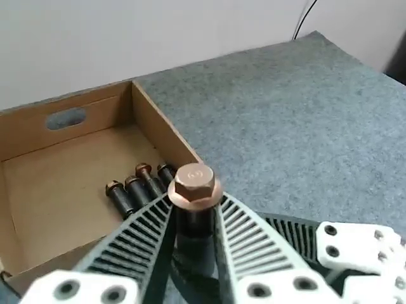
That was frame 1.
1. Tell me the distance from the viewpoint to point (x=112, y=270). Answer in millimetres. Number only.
81
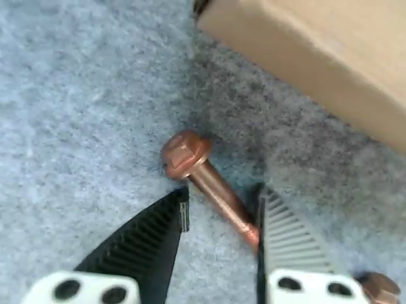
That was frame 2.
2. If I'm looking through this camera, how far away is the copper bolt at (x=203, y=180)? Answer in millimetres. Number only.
108
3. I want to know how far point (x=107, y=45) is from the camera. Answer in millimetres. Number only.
96
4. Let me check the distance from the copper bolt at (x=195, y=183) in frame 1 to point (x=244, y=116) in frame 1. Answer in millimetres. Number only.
328
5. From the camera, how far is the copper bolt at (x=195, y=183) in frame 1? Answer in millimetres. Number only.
110
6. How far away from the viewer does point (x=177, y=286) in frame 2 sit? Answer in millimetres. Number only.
130
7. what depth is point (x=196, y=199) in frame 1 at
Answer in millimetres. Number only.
114
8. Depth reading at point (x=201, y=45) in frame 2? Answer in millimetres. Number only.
98
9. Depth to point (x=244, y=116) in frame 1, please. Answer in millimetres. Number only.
425
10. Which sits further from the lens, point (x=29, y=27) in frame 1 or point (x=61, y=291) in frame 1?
point (x=29, y=27) in frame 1
